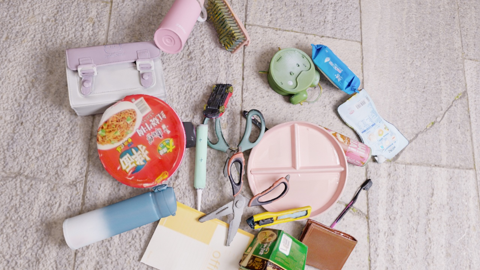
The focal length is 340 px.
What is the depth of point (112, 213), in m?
0.662
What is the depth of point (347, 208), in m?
0.836
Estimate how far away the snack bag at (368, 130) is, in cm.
89.0
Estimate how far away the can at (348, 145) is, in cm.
84.7
